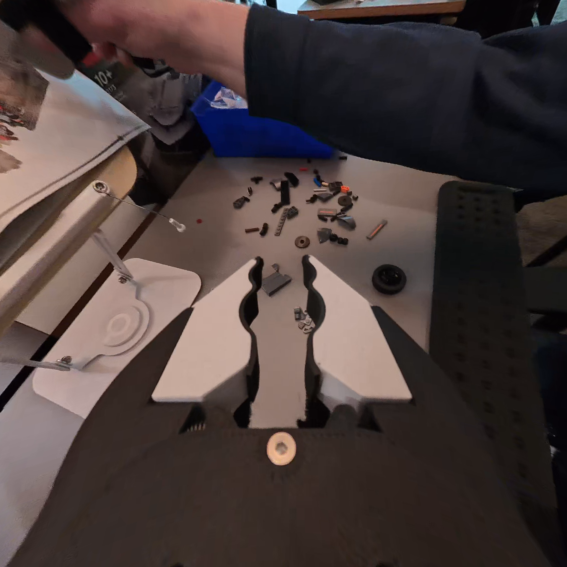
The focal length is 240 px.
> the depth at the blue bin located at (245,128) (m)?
0.472 m.
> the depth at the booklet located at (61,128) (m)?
0.235 m.
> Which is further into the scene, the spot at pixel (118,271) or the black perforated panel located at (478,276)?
The spot at pixel (118,271).
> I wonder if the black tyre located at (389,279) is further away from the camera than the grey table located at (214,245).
No.
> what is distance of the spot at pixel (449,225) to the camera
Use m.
0.353 m.
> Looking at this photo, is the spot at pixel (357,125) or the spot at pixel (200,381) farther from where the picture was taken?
The spot at pixel (357,125).
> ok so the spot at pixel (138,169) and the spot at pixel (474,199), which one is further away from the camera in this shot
The spot at pixel (138,169).
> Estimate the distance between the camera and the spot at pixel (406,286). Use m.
0.331 m.
